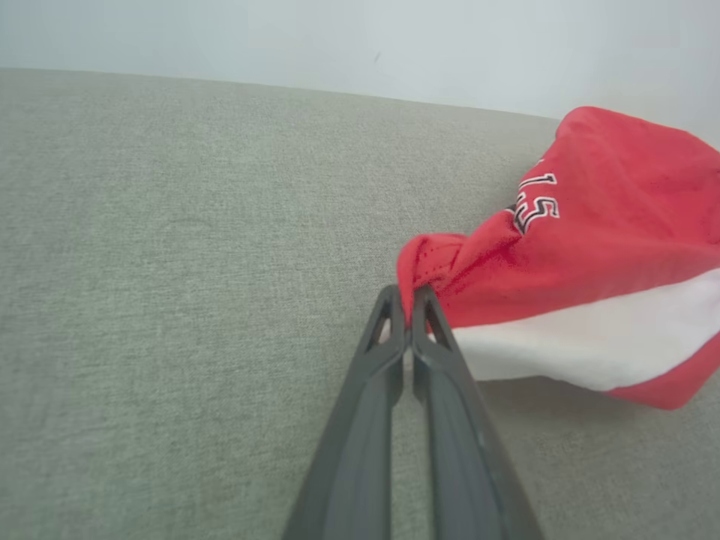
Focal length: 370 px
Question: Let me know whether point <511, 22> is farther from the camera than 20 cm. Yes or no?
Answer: yes

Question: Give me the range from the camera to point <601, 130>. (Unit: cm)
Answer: around 21.9 cm

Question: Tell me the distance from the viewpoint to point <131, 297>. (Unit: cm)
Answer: around 15.4 cm

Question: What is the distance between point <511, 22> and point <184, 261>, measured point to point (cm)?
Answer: around 62.3 cm

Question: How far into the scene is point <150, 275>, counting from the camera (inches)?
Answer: around 6.4 in

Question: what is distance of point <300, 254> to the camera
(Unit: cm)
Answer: around 18.3 cm

